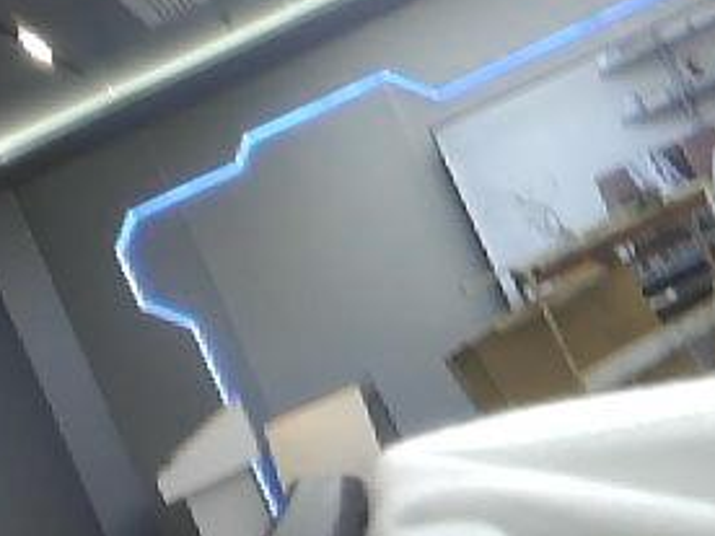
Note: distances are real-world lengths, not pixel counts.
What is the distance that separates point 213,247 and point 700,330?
7.044 ft

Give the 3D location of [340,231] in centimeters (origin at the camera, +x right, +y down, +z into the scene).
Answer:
(-6.8, -14.8, 516.9)

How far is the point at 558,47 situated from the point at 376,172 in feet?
2.910

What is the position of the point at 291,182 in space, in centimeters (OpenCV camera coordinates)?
(-27.0, -35.1, 521.9)

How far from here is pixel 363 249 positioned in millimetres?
5145

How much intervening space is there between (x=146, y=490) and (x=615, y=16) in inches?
106.68

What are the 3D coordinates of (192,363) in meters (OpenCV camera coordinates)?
(-0.668, 0.389, 5.228)

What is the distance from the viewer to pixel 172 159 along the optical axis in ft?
17.497

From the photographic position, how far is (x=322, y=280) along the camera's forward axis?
516.7 cm

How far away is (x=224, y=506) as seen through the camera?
4.827m

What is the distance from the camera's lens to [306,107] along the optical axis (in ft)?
17.180

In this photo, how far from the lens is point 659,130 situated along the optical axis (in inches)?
197.99

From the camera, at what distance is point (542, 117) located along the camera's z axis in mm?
5088

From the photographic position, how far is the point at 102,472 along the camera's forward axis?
534.1 centimetres

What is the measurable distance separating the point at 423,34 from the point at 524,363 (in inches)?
70.68

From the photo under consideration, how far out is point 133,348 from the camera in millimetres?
5286

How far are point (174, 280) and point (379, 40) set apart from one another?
4.274 feet

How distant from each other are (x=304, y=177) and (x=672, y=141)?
58.03 inches
